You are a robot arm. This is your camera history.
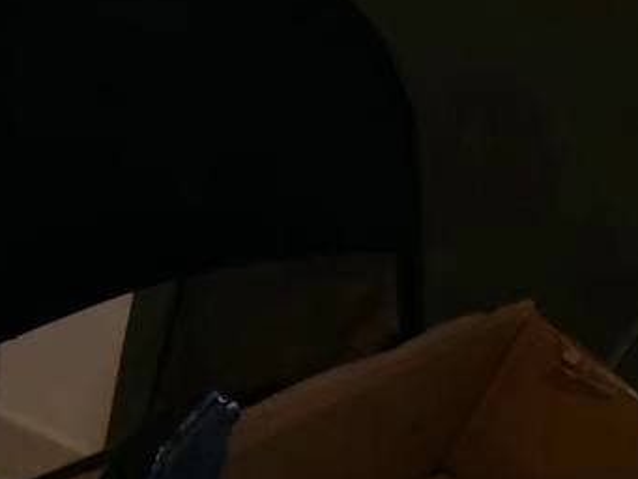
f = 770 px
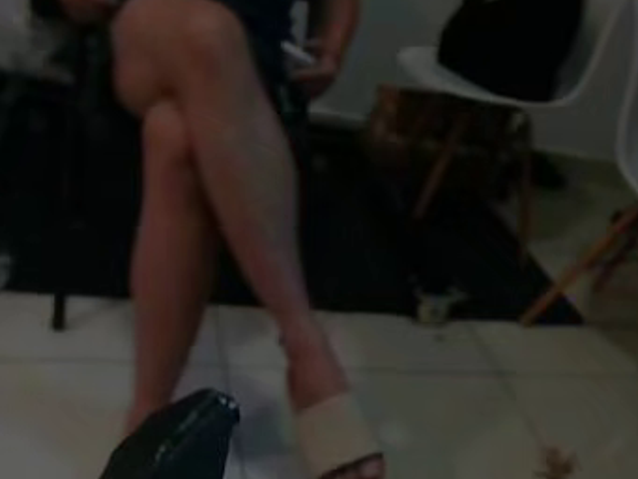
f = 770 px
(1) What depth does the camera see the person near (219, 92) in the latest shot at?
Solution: 0.925 meters
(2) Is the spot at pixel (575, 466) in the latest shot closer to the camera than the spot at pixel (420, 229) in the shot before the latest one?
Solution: no
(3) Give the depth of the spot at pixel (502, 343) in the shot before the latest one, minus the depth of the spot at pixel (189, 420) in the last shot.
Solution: 0.381 meters
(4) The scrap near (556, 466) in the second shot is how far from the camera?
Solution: 1.281 meters
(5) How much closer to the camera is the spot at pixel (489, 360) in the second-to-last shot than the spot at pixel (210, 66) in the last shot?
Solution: 0.450 meters
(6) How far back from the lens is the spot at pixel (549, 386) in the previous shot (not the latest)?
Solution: 0.467 meters
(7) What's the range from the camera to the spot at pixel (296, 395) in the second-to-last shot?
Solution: 0.354 meters
